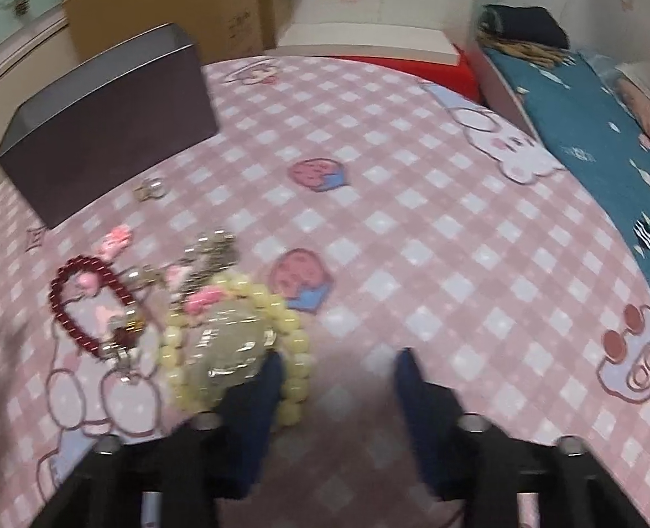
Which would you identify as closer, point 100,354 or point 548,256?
point 100,354

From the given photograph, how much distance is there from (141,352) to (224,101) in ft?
0.646

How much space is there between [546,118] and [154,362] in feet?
3.246

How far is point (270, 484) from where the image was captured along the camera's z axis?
0.104 meters

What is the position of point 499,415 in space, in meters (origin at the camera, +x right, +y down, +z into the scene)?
(0.068, 0.059, 0.112)

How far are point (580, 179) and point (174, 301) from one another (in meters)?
0.801

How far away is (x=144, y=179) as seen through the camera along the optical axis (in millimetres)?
194

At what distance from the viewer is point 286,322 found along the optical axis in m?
0.133

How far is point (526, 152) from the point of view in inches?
7.71

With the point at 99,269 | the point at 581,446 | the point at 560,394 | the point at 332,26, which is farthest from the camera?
the point at 332,26

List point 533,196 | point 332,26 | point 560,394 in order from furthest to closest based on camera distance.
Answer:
1. point 332,26
2. point 533,196
3. point 560,394

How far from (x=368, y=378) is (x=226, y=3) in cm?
87.9

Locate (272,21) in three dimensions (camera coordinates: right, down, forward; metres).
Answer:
(-0.188, -0.824, 0.939)

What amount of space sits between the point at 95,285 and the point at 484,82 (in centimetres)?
131.3

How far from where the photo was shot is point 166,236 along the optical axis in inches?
6.58

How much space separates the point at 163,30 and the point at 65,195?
5.85 inches

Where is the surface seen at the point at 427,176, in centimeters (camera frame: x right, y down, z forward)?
(5.7, -4.9, 18.2)

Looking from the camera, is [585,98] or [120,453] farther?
[585,98]

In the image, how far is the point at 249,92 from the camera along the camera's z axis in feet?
0.800

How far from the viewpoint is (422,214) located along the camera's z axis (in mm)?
167

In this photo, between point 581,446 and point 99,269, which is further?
point 99,269

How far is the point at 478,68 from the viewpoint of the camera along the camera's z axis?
1057 millimetres

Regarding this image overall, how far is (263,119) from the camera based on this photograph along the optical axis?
220 millimetres
